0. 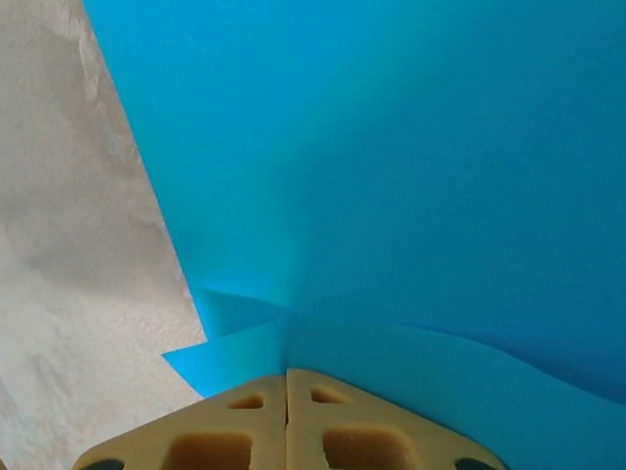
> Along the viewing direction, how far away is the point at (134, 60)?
approximately 9.0 centimetres
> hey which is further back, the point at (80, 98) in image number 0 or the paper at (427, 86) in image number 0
the point at (80, 98) in image number 0
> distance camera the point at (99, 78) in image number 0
approximately 10.0 centimetres
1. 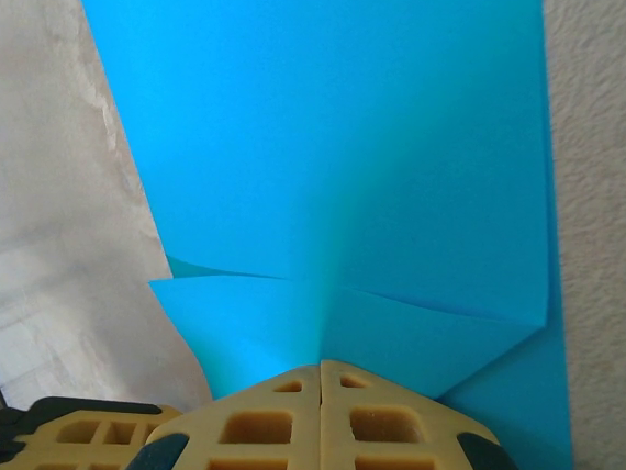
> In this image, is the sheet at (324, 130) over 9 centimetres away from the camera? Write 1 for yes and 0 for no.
0
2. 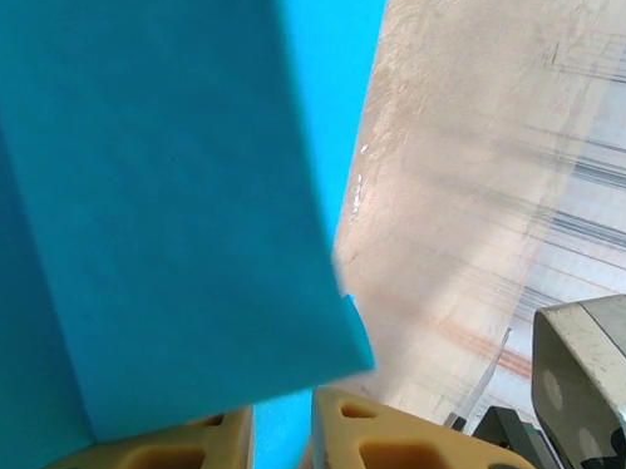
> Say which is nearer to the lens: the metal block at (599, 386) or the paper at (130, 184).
the paper
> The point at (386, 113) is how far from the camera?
approximately 10.9 centimetres
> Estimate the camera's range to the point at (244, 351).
approximately 7.0 centimetres
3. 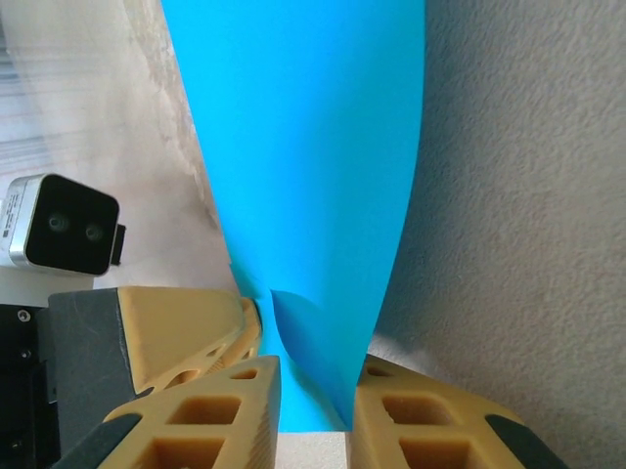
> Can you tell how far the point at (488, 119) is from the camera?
approximately 6.2 centimetres
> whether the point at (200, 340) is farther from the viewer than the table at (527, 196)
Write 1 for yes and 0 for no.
1
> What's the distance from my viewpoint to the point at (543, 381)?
approximately 6.9 centimetres
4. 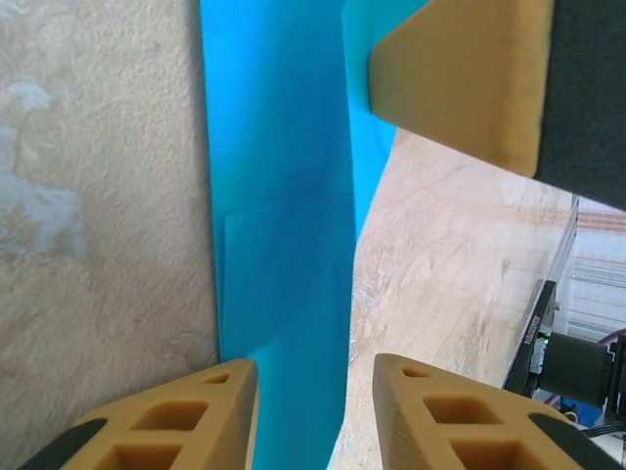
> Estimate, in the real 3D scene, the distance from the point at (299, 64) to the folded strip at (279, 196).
approximately 3.2 centimetres
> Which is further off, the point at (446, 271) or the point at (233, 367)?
the point at (446, 271)
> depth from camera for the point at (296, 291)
approximately 10.3 centimetres
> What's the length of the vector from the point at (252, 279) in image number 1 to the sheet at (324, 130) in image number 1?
approximately 4.3 centimetres
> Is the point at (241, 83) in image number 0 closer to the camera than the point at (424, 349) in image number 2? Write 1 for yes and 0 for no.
1
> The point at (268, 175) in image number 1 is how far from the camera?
approximately 8.6 centimetres
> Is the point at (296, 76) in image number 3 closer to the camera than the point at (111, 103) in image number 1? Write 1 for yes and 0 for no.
1
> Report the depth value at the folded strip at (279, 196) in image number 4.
approximately 9.5 centimetres
